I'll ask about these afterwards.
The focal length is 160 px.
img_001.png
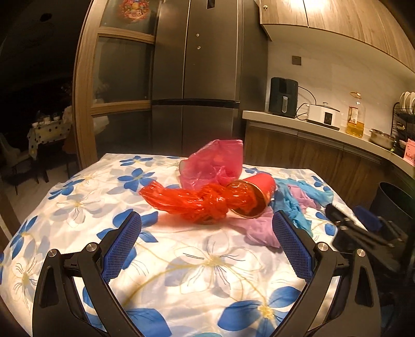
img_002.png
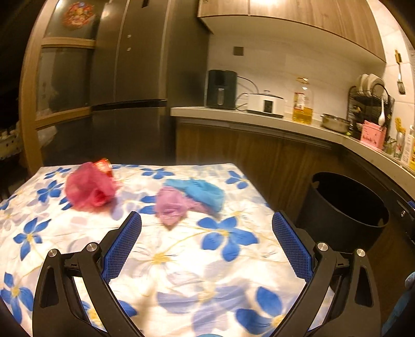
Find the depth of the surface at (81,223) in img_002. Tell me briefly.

Maybe 20.4 cm.

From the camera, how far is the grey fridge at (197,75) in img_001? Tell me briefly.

Around 83.7 cm.

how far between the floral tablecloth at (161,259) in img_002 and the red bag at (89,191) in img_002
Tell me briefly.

Best guess: 17.3 cm.

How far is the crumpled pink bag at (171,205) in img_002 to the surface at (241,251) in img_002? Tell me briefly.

approx 12.9 cm

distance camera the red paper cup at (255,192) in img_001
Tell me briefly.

It's 22.1 cm away.

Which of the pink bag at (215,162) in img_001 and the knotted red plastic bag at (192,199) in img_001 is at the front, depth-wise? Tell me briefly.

The knotted red plastic bag sits closer.

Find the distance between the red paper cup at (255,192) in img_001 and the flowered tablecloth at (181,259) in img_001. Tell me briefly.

My estimate is 13.5 cm.

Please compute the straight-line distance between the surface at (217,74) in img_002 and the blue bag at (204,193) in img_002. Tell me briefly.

I'd say 101.1 cm.

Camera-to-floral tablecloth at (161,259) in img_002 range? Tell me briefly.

Looks like 17.8 cm.

